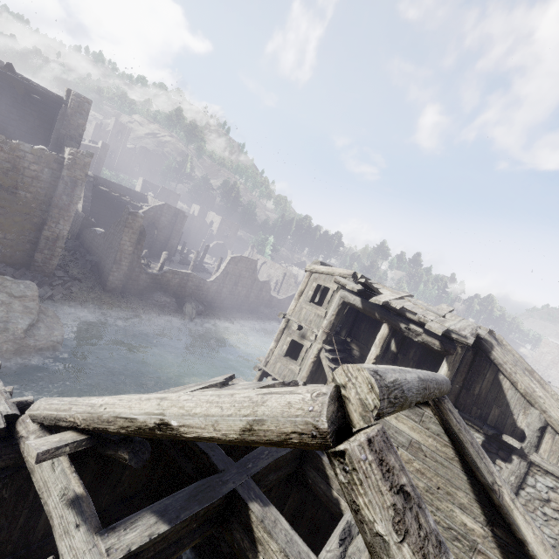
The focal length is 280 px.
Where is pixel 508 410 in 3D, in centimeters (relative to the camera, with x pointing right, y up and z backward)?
(786, -447, -958)

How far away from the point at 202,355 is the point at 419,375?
2142 cm

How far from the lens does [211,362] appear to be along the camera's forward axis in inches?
882

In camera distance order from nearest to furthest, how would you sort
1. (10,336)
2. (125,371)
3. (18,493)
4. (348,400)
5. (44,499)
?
(348,400), (44,499), (18,493), (10,336), (125,371)

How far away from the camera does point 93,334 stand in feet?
61.1

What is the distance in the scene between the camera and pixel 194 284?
3009 cm

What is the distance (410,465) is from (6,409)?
7.18 m

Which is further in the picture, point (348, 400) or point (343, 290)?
point (343, 290)

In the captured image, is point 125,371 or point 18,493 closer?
point 18,493

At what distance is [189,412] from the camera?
2.55 m

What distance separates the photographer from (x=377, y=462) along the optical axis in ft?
5.64

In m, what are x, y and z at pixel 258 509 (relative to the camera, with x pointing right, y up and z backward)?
(-0.32, -3.60, -4.38)

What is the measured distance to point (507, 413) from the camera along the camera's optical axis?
377 inches

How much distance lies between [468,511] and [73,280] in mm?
26463

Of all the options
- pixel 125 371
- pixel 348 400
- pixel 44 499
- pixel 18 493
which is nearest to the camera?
pixel 348 400

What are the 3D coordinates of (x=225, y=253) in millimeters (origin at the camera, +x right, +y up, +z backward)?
(-11021, 5286, -57344)

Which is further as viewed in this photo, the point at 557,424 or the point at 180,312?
the point at 180,312

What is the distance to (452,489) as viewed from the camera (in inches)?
204

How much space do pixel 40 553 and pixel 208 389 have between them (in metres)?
4.42

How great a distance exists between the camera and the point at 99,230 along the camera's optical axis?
2725 cm

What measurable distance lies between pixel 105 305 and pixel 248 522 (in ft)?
73.0

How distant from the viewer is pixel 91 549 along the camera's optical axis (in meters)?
3.05

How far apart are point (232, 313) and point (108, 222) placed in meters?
22.8
